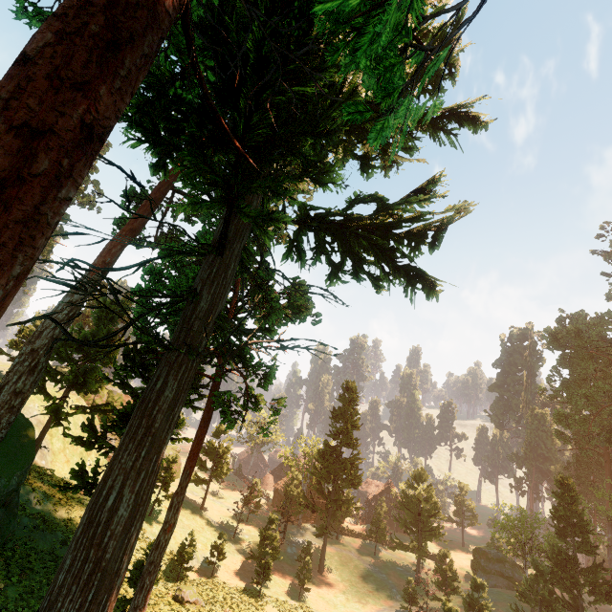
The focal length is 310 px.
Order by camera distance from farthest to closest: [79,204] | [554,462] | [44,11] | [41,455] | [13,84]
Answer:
[554,462] > [79,204] > [41,455] > [44,11] > [13,84]

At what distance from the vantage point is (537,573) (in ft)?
91.0

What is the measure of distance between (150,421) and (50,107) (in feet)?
33.6

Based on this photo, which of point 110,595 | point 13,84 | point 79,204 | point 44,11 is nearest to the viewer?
point 13,84

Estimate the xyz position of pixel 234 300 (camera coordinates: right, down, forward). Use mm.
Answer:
(-4776, -353, 20516)

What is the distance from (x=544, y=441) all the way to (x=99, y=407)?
85.9m

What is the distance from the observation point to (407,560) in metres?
48.5

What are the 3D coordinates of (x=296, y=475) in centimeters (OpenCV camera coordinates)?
(-144, 2690, 4850)

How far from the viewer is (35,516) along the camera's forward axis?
20688mm

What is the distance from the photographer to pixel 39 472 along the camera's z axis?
1045 inches

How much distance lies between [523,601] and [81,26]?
140 feet

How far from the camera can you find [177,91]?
5848 millimetres

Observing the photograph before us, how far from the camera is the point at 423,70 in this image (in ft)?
45.5

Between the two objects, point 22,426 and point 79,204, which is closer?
point 22,426

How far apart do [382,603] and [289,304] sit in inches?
1585

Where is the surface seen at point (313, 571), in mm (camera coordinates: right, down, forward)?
(925, 34227, 39469)

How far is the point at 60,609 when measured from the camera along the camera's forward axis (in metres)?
7.67

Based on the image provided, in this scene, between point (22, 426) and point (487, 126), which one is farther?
point (22, 426)

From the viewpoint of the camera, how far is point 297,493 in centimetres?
4788

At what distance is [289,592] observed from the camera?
32719 mm

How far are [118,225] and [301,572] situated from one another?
39870mm

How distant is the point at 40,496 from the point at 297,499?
34306mm

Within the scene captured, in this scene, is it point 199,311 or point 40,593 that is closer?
point 199,311
